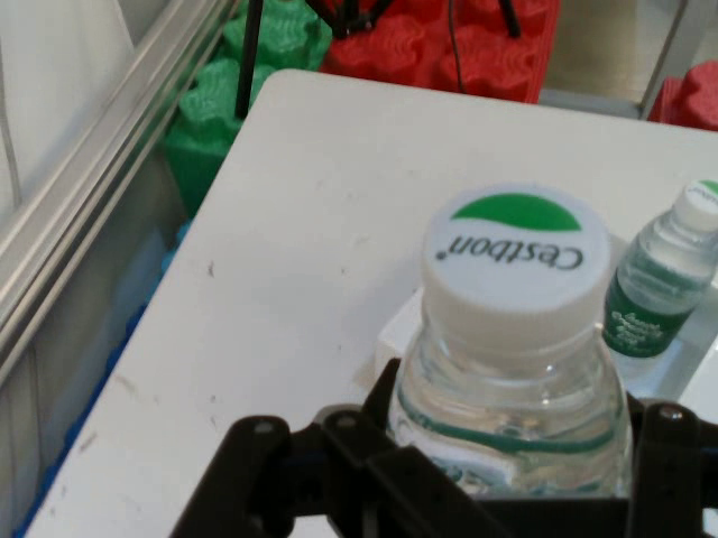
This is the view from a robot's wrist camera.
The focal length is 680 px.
[request] which is deeper the spot at [119, 130] or the spot at [396, 35]
[reply] the spot at [396, 35]
[request] Distance of the spot at [451, 135] from the lens?
[reply] about 0.735 m
[request] What's the depth of the spot at [125, 19] in this frame?
[reply] about 0.821 m
[request] How far is the spot at [423, 120] from me, looking through this camera?
[reply] about 0.749 m
